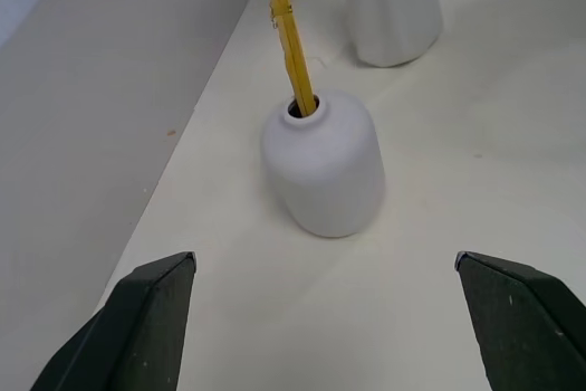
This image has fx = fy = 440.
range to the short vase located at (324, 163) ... 10 in
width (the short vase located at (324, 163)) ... 3 in
